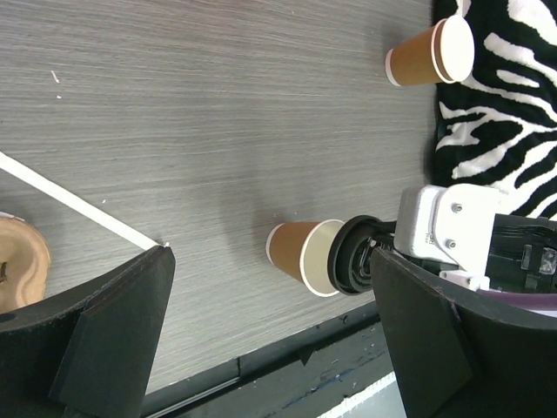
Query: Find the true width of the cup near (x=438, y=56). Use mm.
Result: About 72mm.
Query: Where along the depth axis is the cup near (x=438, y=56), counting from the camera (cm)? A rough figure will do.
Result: I'd estimate 47cm.
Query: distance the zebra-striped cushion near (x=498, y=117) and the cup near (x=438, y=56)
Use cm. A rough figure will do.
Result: I'd say 18cm.
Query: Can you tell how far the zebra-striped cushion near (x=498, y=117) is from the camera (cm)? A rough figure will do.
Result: Close to 56cm.
